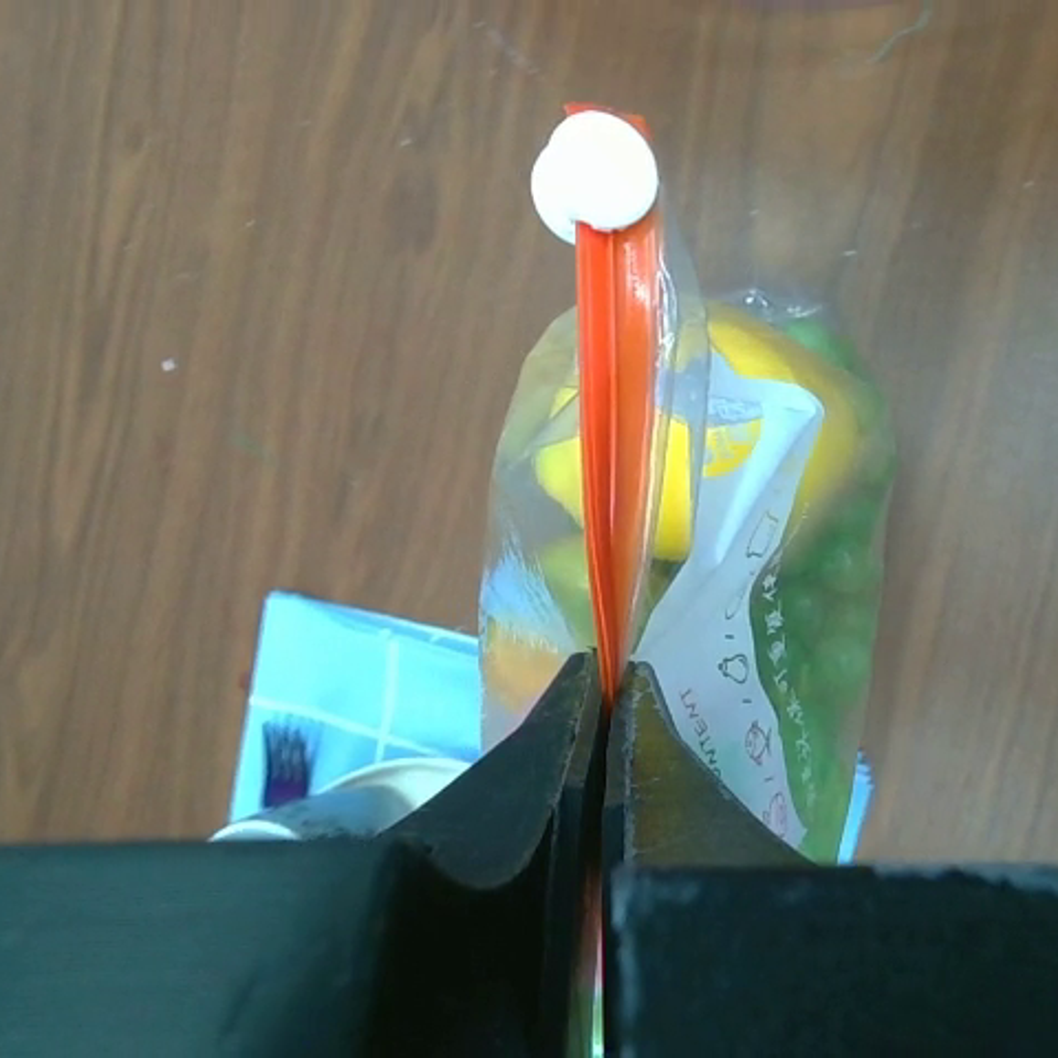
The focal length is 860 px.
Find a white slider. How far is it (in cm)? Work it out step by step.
Position in the image: (596, 173)
Edge pixels: (532, 189), (653, 156)
Size in pixels = sqrt((653 - 532)^2 + (189 - 156)^2) = 125 px
True size: about 1.7 cm
Depth = focal length * true size / size in pixels = 860 * 1.7 / 125 = 11.7 cm
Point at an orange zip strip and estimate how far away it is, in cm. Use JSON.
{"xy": [609, 397], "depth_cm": 12.0}
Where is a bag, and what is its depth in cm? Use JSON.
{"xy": [790, 596], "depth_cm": 19.2}
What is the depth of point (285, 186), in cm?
43.8
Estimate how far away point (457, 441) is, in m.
0.421
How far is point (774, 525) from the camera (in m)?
0.177
